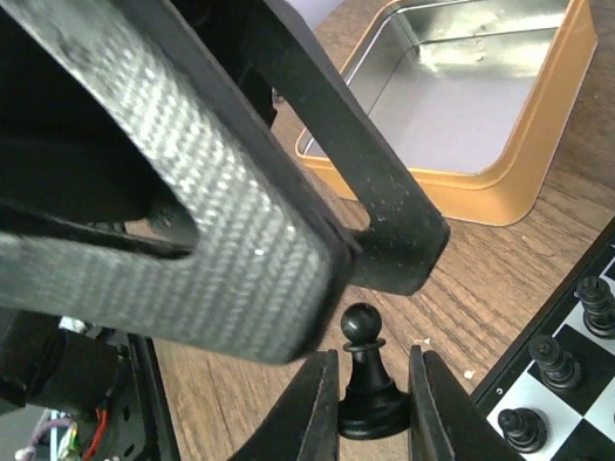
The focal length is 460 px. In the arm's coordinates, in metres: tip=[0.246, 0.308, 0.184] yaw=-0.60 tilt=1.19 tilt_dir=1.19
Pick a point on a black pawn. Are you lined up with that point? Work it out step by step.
Black pawn: pixel (374, 411)
Where the gripper would land if it went straight down: (373, 377)
Gap right in the picture ≈ 0.004 m
Gap up in the picture ≈ -0.009 m
Picture right, in the arm's axes = (cos(yaw), sin(yaw)) = (cos(-0.60), sin(-0.60)) = (0.825, -0.565)
Picture up, in the arm's axes = (-sin(yaw), cos(yaw)) = (0.565, 0.825)
Move = gap right × picture right + gap up × picture up = 0.004 × (0.825, -0.565) + (-0.009) × (0.565, 0.825) = (-0.002, -0.010) m
Target = tip + move = (0.246, 0.308) + (-0.002, -0.010) = (0.244, 0.298) m
Length of the move = √((-0.002)² + (-0.010)²) = 0.010 m
Lined up (within 0.02 m)? 0.010 < 0.02, so yes
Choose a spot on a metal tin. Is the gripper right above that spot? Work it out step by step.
Metal tin: pixel (465, 75)
Where the gripper would land if it went straight down: (373, 377)
Gap right in the picture ≈ 0.006 m
Gap up in the picture ≈ 0.310 m
Picture right, in the arm's axes = (cos(yaw), sin(yaw)) = (cos(-0.60), sin(-0.60)) = (0.825, -0.565)
Picture up, in the arm's axes = (-sin(yaw), cos(yaw)) = (0.565, 0.825)
Move = gap right × picture right + gap up × picture up = 0.006 × (0.825, -0.565) + 0.310 × (0.565, 0.825) = (0.180, 0.252) m
Target = tip + move = (0.246, 0.308) + (0.180, 0.252) = (0.426, 0.560) m
Length of the move = √(0.180² + 0.252²) = 0.310 m
Lined up (within 0.02 m)? 0.310 ≥ 0.02, so no
